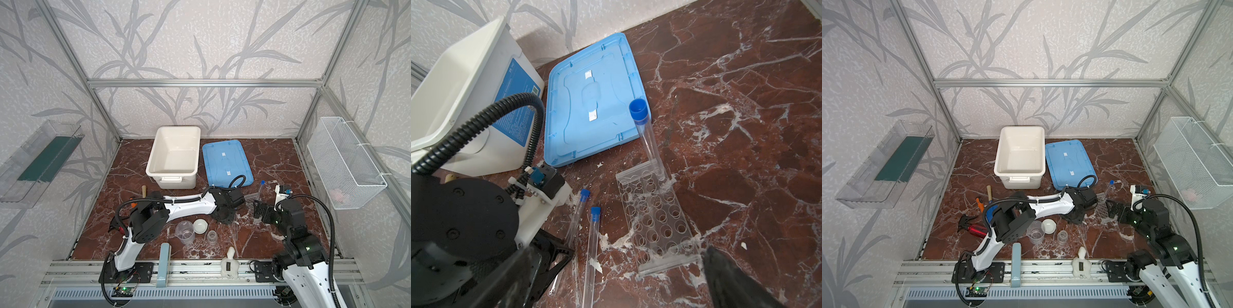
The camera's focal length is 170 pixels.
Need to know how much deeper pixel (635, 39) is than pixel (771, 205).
Estimated 9.8 inches.
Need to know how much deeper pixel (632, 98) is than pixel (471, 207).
Estimated 10.1 inches.
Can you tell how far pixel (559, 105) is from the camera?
It's 18.0 inches away.
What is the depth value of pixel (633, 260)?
The depth is 9.8 inches.
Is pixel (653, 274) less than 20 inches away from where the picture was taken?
Yes
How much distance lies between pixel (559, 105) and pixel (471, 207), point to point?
Looks like 14.8 inches.
